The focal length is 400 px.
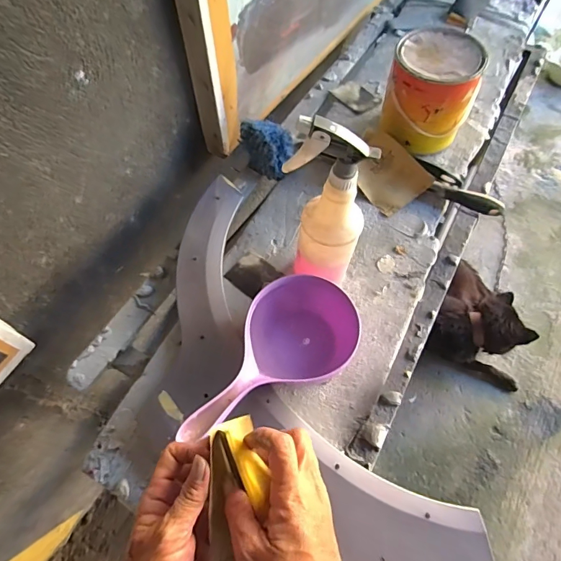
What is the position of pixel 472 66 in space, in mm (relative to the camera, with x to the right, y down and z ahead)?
(329, -366, 690)

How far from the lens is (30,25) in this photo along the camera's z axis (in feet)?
1.495

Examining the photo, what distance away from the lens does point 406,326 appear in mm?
641

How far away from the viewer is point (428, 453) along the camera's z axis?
1386mm

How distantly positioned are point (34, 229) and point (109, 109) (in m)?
0.211

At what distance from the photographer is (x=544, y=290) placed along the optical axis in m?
1.708

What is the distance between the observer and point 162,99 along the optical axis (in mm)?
691

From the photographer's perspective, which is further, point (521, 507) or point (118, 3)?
point (521, 507)

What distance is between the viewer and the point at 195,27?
24.45 inches

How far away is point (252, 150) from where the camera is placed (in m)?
0.785

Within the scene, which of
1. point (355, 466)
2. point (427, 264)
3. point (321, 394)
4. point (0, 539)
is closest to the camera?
point (355, 466)

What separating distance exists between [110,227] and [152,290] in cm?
15.5

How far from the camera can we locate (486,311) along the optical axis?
136.4cm

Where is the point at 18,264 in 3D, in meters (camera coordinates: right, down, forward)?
(-0.393, -0.025, 0.604)

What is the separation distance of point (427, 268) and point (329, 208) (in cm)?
27.7

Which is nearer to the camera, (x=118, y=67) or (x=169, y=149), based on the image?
(x=118, y=67)

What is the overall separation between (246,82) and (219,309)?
45.8 centimetres

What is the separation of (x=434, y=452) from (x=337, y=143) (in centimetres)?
130.0

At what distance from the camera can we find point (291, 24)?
81.1 centimetres

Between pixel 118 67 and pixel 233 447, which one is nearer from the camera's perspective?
pixel 233 447

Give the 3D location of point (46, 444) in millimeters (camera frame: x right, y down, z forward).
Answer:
(-534, 375, 921)

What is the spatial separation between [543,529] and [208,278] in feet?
4.585

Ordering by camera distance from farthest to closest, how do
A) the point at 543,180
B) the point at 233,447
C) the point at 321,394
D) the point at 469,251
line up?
the point at 543,180
the point at 469,251
the point at 321,394
the point at 233,447
